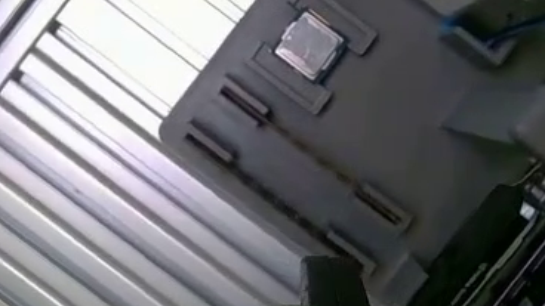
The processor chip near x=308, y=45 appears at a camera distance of 36.2 cm.
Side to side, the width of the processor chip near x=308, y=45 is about 3.6 cm.
